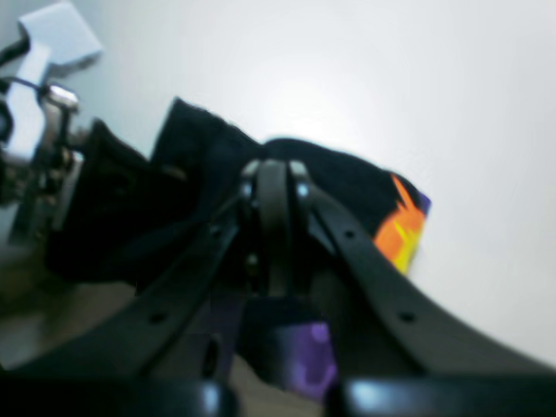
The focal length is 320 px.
1. Say the depth of the spot at column 498, row 55. [inches] A rough figure will do.
12 in
2. How far off is the spot at column 410, row 117 from whoever took this picture? [inches] A rough figure will do.
11 in
3. I want to know how far the spot at column 402, row 89 is from the spot at column 286, row 61. [inches] A rough figure will do.
4 in
4. Camera-to-spot at column 402, row 89 range? [inches] A rough figure will do.
12 in
